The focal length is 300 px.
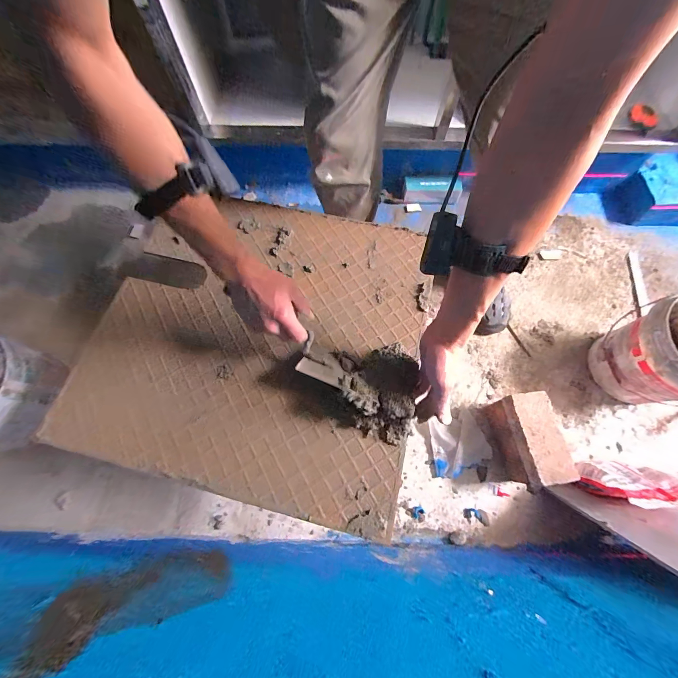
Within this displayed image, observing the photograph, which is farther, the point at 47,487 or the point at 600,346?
the point at 600,346

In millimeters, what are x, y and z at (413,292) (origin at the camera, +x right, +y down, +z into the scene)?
(143, -89, 576)

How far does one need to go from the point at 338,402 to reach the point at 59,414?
0.47 metres

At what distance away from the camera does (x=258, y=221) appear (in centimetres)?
64.1

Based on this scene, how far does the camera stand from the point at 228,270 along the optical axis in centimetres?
40.7

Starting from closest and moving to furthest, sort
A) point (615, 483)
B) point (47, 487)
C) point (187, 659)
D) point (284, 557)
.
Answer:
point (187, 659)
point (284, 557)
point (615, 483)
point (47, 487)

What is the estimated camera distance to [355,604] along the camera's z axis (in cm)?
44.4

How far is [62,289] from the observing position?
1.06 meters

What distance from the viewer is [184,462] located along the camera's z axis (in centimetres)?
47.4

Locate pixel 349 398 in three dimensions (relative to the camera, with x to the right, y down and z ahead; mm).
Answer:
(15, 86, 434)

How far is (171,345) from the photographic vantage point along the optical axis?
1.798 feet

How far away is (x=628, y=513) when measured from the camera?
1.994 ft

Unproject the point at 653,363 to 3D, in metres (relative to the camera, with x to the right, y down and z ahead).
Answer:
(0.712, 0.055, 0.680)

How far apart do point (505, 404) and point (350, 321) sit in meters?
0.45

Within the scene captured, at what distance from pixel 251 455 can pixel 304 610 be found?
8.87 inches

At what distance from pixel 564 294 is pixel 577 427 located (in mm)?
423

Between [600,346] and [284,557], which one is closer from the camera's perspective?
[284,557]

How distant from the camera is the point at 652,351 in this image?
2.208ft

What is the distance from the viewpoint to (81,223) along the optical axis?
1.14 m

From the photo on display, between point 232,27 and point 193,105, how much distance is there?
294mm

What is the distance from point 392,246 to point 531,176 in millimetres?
340

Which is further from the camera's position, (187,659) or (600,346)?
(600,346)

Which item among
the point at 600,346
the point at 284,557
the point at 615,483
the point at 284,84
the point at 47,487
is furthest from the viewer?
the point at 284,84
